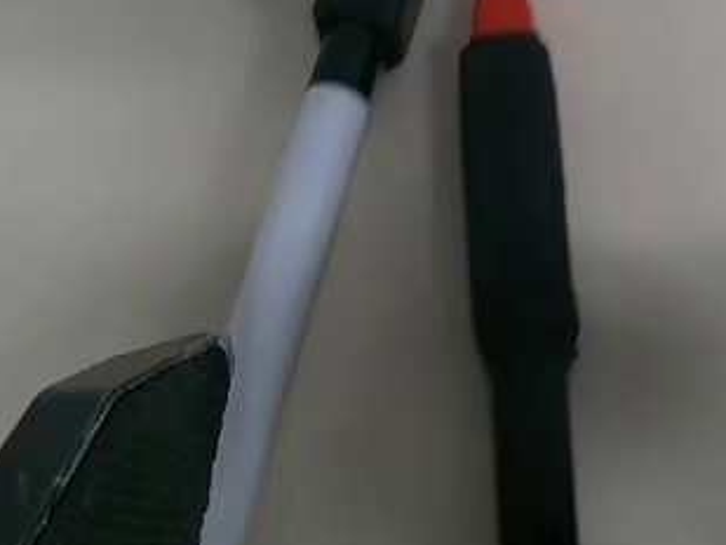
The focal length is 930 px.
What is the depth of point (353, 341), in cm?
12.0
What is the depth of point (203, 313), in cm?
12.1
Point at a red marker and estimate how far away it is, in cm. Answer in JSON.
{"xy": [508, 104], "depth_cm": 12.7}
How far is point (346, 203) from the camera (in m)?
0.126
